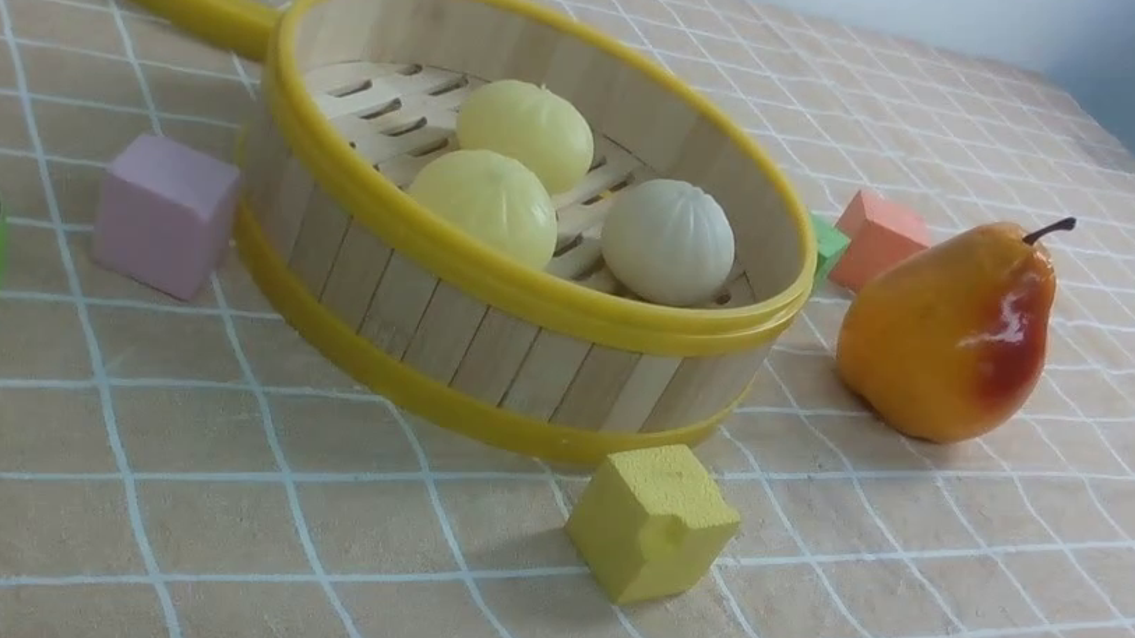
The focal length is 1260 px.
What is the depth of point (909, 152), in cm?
79.8
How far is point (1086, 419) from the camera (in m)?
0.623
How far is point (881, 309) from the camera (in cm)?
52.7
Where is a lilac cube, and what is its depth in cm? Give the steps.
Location: (169, 190)
Endpoints: (138, 279), (190, 148)
Span in the image = √((190 − 138)² + (279 − 148)²) = 141 px
True span ≈ 4.7 cm
Depth = focal length × true span / span in the image = 1260 × 4.7 / 141 = 42.0 cm
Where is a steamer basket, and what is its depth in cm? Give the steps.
Location: (554, 367)
Endpoints: (261, 105), (768, 348)
Span in the image = √((768 − 261)² + (348 − 105)²) = 562 px
True span ≈ 19.5 cm
Depth = focal length × true span / span in the image = 1260 × 19.5 / 562 = 43.7 cm
